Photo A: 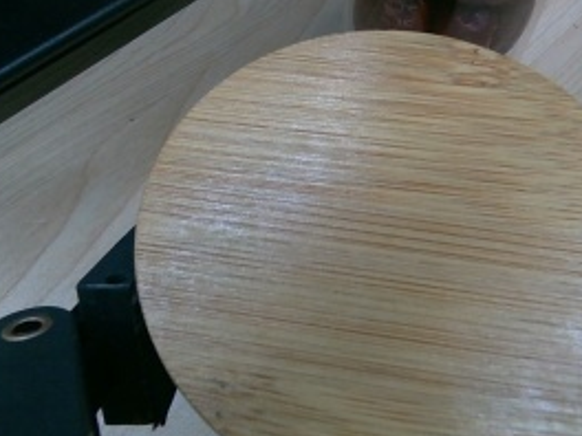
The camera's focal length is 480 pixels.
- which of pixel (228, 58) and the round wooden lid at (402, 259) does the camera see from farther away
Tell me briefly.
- Pixel (228, 58).
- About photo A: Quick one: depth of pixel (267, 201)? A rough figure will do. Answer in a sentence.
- Its depth is about 66 millimeters.
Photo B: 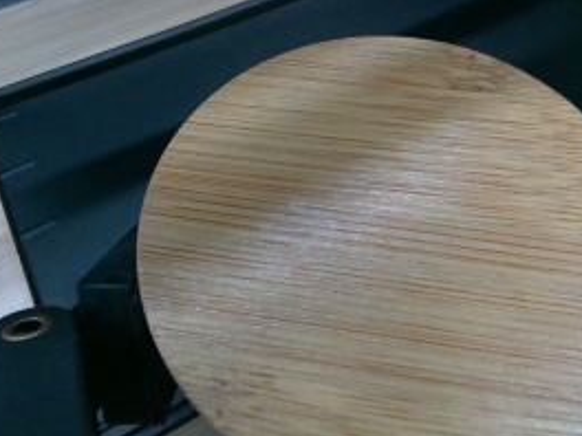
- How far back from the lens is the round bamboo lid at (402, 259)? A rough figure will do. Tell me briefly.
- Estimated at 62 millimeters.
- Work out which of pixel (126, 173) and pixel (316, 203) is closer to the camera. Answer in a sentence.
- Pixel (316, 203) is in front.
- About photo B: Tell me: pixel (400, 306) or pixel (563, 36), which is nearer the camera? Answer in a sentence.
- Pretty sure it's pixel (400, 306).
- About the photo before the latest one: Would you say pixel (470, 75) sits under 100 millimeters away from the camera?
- Yes.
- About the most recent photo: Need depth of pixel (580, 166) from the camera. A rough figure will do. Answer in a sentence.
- It's roughly 66 millimeters from the lens.
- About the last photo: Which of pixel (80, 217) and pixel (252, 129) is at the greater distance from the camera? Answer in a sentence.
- Pixel (80, 217) is further away.
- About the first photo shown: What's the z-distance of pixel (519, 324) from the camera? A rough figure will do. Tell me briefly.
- 56 millimeters from the camera.
